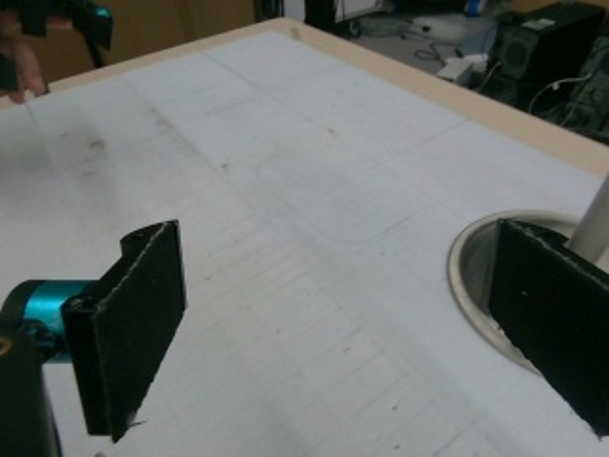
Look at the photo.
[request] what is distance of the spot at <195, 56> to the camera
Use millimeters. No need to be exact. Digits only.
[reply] 606
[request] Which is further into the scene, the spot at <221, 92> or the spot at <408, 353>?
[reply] spot at <221, 92>
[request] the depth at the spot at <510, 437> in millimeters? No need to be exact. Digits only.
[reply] 214
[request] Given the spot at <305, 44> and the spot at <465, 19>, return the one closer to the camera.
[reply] spot at <305, 44>
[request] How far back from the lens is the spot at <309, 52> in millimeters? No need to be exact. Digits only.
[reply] 597
